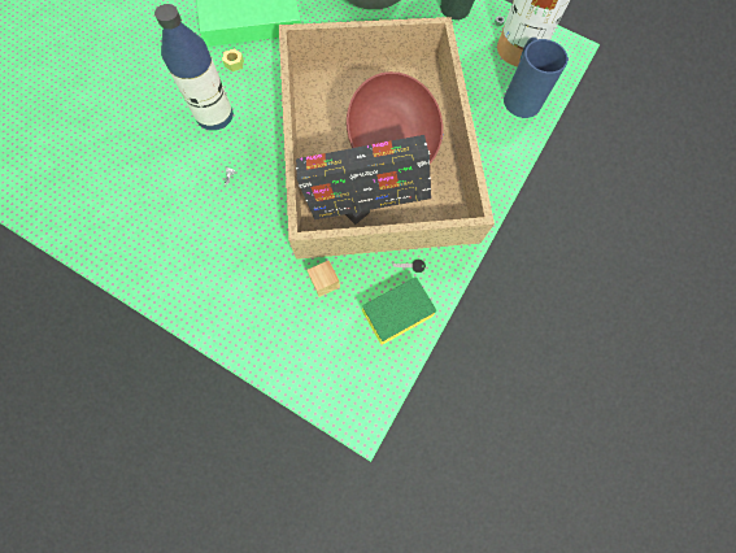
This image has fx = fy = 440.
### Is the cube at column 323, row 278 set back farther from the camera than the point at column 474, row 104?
no

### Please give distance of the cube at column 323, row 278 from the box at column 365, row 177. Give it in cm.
16.0 centimeters

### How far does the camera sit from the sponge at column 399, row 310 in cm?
63.6 centimeters

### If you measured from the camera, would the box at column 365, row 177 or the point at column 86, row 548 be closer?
the box at column 365, row 177

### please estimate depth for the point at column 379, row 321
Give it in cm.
63.1 centimeters

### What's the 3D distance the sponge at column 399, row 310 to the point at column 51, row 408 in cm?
118.7 centimeters

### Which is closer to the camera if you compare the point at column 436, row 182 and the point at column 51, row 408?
the point at column 436, row 182

